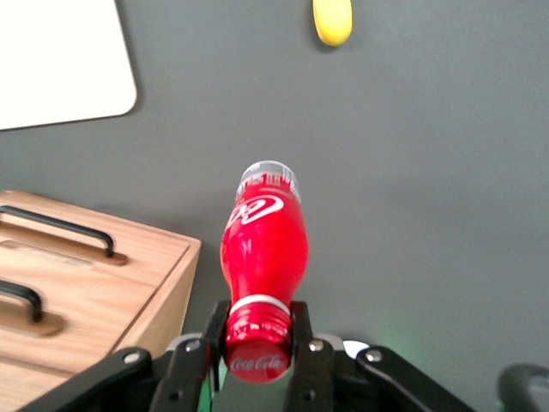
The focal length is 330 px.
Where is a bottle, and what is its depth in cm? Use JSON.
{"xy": [263, 249], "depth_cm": 15.5}
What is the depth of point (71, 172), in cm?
54.8
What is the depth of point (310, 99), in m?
0.506
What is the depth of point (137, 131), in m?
0.526
